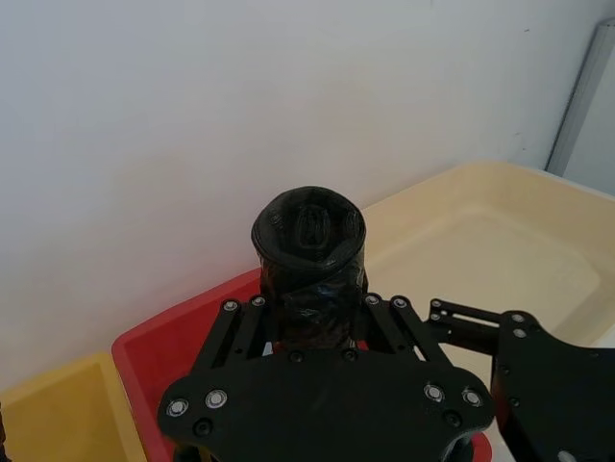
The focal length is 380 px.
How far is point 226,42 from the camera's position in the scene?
305 mm

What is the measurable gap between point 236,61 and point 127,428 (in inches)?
11.48

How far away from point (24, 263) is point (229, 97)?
8.28 inches

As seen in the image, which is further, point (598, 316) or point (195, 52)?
point (598, 316)

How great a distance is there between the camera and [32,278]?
297 mm

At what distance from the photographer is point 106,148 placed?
288 mm

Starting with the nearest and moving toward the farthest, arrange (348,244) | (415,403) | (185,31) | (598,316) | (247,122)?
(415,403), (348,244), (185,31), (247,122), (598,316)

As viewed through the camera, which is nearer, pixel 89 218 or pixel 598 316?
pixel 89 218

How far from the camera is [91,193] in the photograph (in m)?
0.297

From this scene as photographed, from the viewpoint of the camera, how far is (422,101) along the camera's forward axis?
0.483m

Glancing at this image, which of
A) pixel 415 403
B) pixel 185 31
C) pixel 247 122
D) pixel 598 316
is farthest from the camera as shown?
pixel 598 316

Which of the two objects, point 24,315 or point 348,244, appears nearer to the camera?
point 348,244

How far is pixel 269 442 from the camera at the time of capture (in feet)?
0.297

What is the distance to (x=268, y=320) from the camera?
0.154 m

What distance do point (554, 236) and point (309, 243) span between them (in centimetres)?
51.7

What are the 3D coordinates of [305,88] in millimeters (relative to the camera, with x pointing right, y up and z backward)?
(-2, 141, -370)

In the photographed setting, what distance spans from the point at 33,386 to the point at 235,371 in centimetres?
26.3

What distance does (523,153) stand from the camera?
2.374 feet

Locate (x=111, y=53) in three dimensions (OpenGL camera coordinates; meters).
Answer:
(-0.136, 0.125, -0.262)

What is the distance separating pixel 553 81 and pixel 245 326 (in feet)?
2.451

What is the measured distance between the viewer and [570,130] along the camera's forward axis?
726 mm

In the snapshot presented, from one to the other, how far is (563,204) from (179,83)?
0.502 metres

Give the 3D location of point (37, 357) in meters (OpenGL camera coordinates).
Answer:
(-0.233, -0.108, -0.324)
